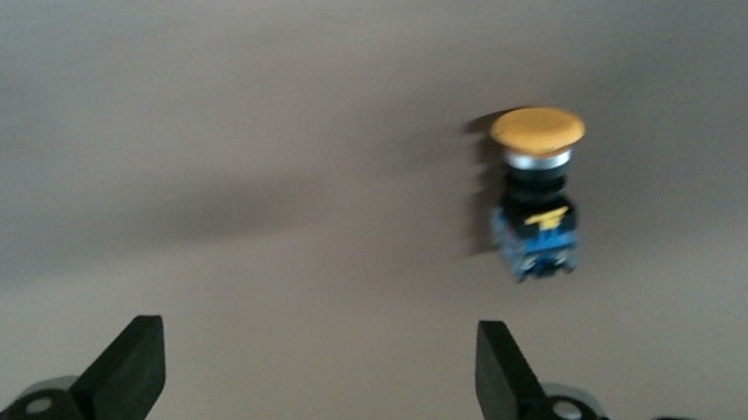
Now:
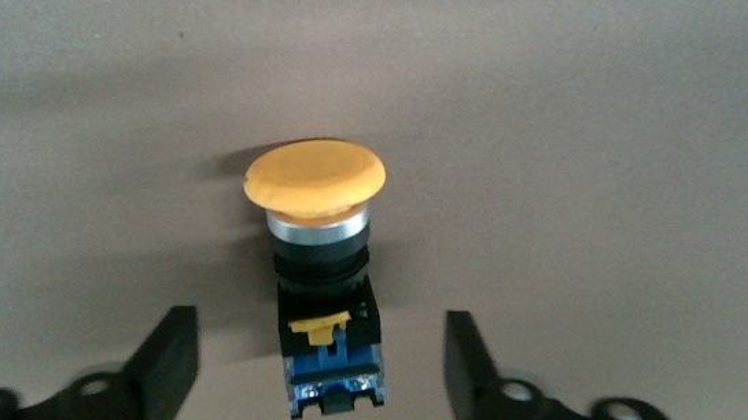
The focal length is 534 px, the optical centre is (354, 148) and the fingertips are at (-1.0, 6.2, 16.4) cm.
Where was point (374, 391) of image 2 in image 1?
[568, 262]
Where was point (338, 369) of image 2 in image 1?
[549, 248]
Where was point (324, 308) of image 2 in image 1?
[544, 208]
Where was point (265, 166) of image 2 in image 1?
[505, 122]
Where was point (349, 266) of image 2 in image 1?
[556, 184]
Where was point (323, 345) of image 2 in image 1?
[547, 230]
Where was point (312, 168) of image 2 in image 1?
[536, 123]
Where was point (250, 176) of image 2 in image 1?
[495, 128]
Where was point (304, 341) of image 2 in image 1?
[534, 228]
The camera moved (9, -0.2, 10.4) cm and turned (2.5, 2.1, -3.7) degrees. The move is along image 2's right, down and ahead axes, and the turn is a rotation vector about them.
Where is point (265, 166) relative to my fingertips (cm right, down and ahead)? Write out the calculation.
In image 1: (505, 122)
Lens distortion: small
Corrected for the turn = (505, 122) rotated by (-2.5, -2.1, 3.7) degrees = (485, 155)
Parallax in x = 485 - 265 = 220 px
Pixels from centre = 485 - 354 = 131 px
Depth = (focal length * move right - pixels from centre * move ahead) / parallax = (534 * 9 - 131 * 10.4) / 220 = (4806 - 1362.4) / 220 = 3443.6 / 220 = 15.7 cm
Right of the camera = (x - centre x) * depth / focal length = (265 - 354) * 15.7 / 534 = -2.6 cm
Down from the camera = (y - centre y) * depth / focal length = (166 - 148) * 15.7 / 534 = 0.5 cm
Offset = (right, down, depth) - fingertips = (-2.6, 0.5, 15.7) - (-1.0, 6.2, 16.4) = (-1.6, -5.7, -0.7) cm
Between the fingers? no
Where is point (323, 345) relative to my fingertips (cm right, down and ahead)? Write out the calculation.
In image 1: (547, 230)
Lens distortion: small
Corrected for the turn = (547, 230) rotated by (-2.5, -2.1, 3.7) degrees = (520, 265)
Parallax in x = 520 - 323 = 197 px
Pixels from centre = 520 - 354 = 166 px
Depth = (focal length * move right - pixels from centre * move ahead) / parallax = (534 * 9 - 166 * 10.4) / 197 = (4806 - 1726.4) / 197 = 3079.6 / 197 = 15.6 cm
Right of the camera = (x - centre x) * depth / focal length = (323 - 354) * 15.6 / 534 = -0.9 cm
Down from the camera = (y - centre y) * depth / focal length = (345 - 148) * 15.6 / 534 = 5.8 cm
Offset = (right, down, depth) - fingertips = (-0.9, 5.8, 15.6) - (-1.0, 6.2, 16.4) = (0.1, -0.4, -0.8) cm
Between the fingers? yes
